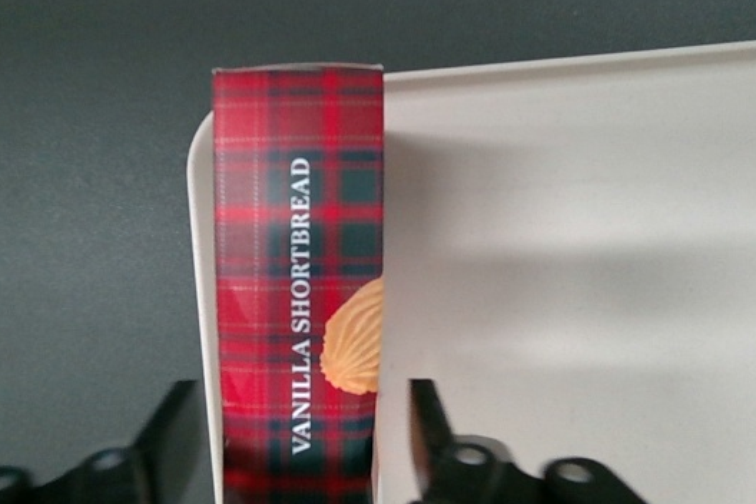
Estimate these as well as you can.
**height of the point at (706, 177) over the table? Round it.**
0in

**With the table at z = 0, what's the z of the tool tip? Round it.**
3in

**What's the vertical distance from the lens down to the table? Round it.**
9in

